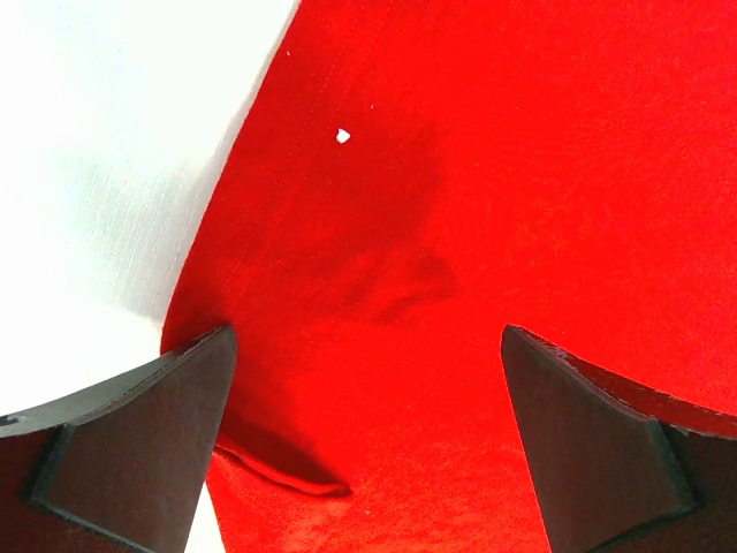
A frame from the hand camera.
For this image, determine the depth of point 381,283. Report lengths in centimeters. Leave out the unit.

14.9

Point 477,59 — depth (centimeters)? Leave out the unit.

12.9

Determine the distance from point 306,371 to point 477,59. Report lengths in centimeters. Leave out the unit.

11.4

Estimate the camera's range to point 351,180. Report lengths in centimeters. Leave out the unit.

13.7

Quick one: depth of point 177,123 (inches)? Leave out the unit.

4.7

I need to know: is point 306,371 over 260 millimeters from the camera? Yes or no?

No

